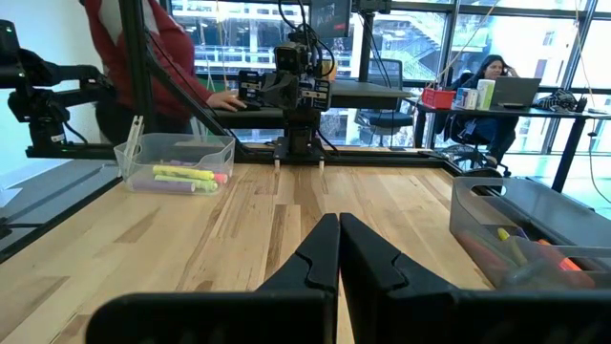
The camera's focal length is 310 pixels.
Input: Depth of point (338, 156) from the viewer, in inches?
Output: 31.7
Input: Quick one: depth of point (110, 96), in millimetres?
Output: 845
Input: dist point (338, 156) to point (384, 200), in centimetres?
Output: 24.7
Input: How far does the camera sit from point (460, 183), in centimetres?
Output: 48.1
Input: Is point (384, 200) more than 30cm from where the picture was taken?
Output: yes
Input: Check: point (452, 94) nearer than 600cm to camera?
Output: yes
